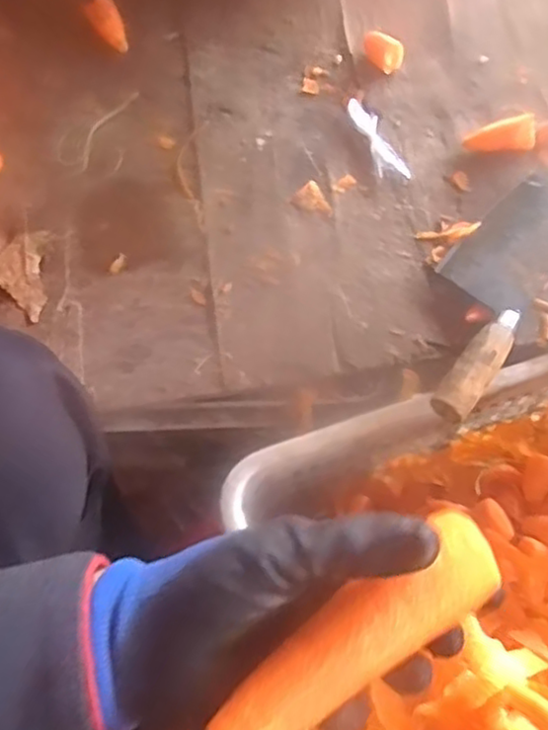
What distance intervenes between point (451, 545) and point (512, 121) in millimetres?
443

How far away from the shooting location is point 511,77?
0.626m

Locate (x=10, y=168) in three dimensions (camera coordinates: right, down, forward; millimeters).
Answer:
(-244, -183, 644)

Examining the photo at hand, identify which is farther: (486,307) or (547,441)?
(547,441)

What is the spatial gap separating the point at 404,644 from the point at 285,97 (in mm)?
521

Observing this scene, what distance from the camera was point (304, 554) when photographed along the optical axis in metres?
0.274

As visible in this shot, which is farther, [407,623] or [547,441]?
[547,441]

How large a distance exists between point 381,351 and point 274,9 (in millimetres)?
380

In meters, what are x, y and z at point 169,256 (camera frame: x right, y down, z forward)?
(-0.092, -0.096, 0.602)

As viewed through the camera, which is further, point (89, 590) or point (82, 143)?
point (82, 143)

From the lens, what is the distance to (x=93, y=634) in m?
0.275

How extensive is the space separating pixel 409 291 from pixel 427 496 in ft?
0.691

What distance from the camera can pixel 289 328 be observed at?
0.570 metres

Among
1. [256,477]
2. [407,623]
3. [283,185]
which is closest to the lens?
[407,623]

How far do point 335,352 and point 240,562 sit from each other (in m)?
0.304

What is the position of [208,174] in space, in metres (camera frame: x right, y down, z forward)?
(-0.059, -0.175, 0.625)

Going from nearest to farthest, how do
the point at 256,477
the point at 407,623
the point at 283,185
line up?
the point at 407,623 < the point at 256,477 < the point at 283,185

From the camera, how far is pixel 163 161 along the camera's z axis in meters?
0.633

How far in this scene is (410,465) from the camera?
2.166 ft

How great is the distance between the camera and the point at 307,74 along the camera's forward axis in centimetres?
64.9

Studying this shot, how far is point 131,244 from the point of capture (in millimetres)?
606

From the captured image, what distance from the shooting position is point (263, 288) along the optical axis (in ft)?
1.918

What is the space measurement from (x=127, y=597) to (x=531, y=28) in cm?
63.5
